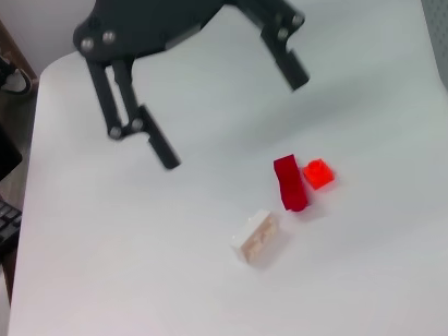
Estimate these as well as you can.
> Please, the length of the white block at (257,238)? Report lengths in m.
Around 0.034 m.
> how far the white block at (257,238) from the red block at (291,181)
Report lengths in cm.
Around 4.5 cm.
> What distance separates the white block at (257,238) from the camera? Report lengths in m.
Around 0.406 m.
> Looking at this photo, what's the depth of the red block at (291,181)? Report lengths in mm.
Around 432 mm.
